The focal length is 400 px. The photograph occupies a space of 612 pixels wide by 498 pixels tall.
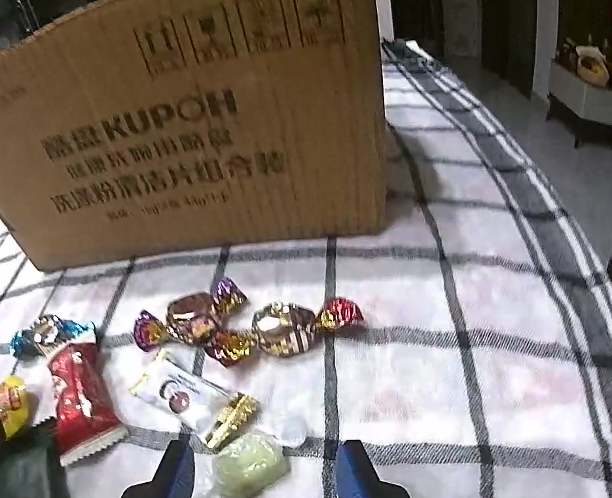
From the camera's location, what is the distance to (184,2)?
13.4 centimetres

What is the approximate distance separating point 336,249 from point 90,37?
0.163 m

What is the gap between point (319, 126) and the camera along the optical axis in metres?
0.177

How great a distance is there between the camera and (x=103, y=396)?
0.155 m

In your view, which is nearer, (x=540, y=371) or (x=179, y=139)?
(x=540, y=371)

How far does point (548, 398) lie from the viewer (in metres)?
0.140

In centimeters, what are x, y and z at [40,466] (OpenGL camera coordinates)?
(-11.5, -8.9, -12.8)

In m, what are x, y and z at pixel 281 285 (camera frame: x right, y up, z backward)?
(-0.013, -0.018, -0.205)

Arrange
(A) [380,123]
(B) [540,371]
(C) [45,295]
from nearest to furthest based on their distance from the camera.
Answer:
1. (B) [540,371]
2. (A) [380,123]
3. (C) [45,295]

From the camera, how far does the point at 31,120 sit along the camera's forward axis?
16.3 cm

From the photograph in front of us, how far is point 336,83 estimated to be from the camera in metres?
0.162

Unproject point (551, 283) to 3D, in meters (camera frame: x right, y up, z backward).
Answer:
(0.131, -0.011, -0.186)

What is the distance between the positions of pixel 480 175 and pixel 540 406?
0.172 m

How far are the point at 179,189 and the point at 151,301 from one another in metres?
0.063

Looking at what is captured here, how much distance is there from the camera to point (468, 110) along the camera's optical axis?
34.9cm

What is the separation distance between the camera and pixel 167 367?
16.3 centimetres

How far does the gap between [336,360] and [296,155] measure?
95 mm

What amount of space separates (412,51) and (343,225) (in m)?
0.432

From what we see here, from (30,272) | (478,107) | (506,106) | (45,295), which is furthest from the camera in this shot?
(506,106)

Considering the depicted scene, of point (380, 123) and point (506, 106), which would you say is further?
point (506, 106)

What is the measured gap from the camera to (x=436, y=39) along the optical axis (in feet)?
9.768

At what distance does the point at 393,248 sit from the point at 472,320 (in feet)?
0.197

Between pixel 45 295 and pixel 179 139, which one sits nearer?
pixel 179 139
